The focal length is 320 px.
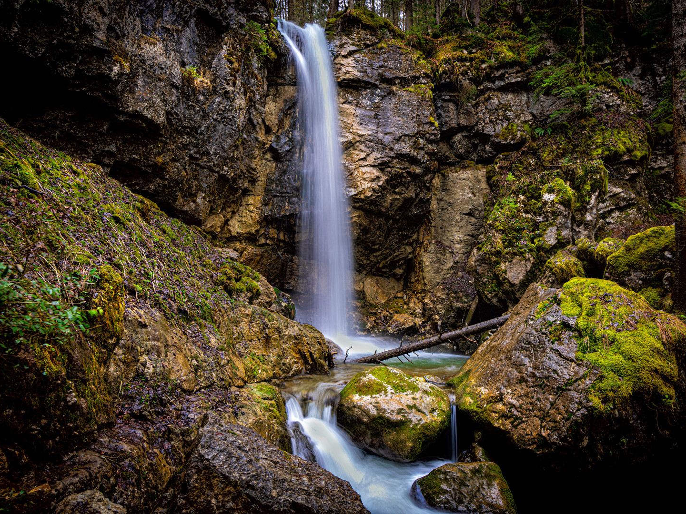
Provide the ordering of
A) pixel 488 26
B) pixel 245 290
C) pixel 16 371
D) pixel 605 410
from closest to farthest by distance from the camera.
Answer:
1. pixel 16 371
2. pixel 605 410
3. pixel 245 290
4. pixel 488 26

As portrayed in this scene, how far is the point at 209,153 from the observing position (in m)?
8.98

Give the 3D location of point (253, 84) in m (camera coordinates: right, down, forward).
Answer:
(-2.68, -5.20, 9.88)

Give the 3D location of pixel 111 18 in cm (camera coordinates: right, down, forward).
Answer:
(-446, -461, 647)

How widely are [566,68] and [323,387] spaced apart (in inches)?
524

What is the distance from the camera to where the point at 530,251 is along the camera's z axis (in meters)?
10.1

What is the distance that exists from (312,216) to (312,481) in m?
9.95

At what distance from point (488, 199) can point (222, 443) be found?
12747mm

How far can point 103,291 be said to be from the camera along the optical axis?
3.27 meters

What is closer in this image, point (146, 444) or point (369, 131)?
point (146, 444)

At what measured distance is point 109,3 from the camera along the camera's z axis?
21.2 feet

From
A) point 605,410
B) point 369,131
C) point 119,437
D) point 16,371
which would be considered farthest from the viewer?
point 369,131

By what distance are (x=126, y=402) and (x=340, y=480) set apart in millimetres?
2286

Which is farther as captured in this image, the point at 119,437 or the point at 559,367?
the point at 559,367

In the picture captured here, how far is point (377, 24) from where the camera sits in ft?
41.6

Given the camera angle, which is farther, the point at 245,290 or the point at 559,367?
the point at 245,290

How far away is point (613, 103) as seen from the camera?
1106 cm

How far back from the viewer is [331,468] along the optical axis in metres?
4.81

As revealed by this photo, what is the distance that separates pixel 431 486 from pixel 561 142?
40.5 ft

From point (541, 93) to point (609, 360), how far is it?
12197 mm

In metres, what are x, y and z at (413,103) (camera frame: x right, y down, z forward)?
(2.72, -5.86, 12.20)

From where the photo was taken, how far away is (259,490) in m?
2.85

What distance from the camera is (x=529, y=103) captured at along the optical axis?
1269 cm
